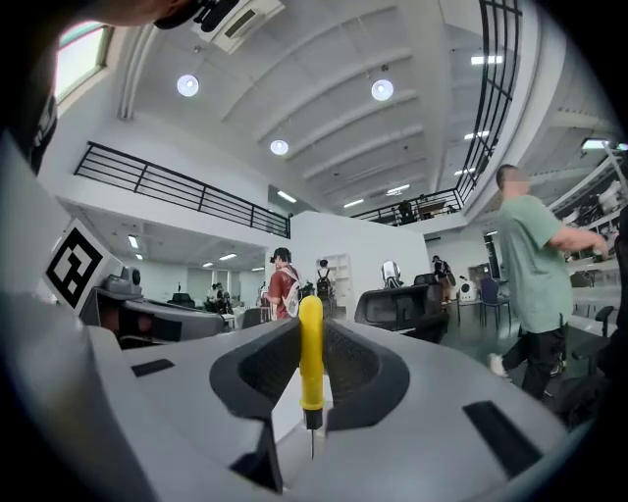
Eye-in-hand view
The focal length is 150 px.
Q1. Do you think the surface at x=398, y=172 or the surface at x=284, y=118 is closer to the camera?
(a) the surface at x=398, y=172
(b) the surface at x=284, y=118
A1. b

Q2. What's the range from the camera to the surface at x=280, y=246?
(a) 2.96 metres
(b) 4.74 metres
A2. b

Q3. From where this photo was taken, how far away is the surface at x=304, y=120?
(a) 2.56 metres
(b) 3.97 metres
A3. b

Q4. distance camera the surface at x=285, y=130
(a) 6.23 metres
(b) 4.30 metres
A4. b

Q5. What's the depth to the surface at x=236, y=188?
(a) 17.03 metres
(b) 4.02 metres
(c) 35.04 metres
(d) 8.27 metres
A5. b

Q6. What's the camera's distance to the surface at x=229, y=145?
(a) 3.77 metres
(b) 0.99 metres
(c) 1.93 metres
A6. a

